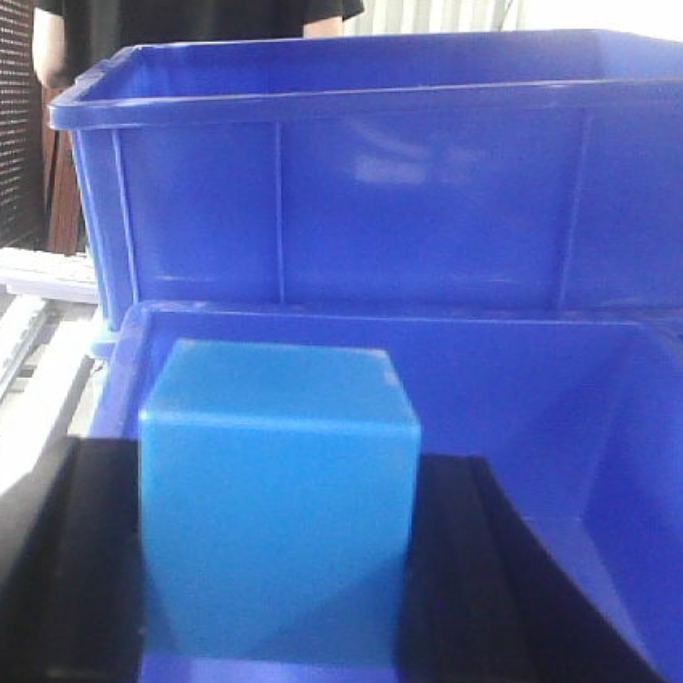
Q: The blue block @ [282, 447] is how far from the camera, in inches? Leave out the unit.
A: 4.0
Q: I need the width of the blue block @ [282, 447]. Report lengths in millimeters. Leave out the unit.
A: 36
